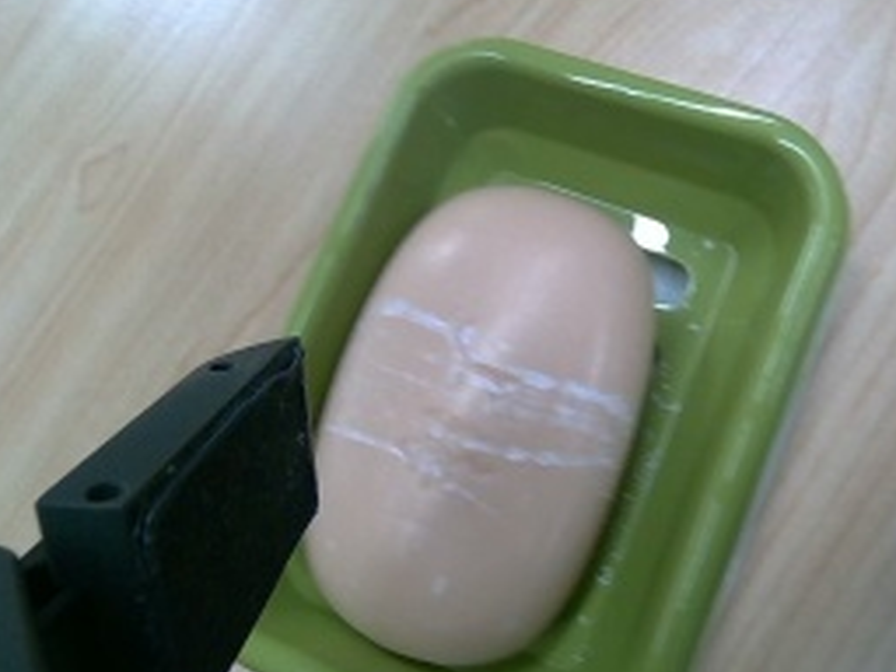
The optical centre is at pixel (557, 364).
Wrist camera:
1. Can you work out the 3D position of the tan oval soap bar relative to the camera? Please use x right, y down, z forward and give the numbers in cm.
(-1.2, 0.5, 13.8)
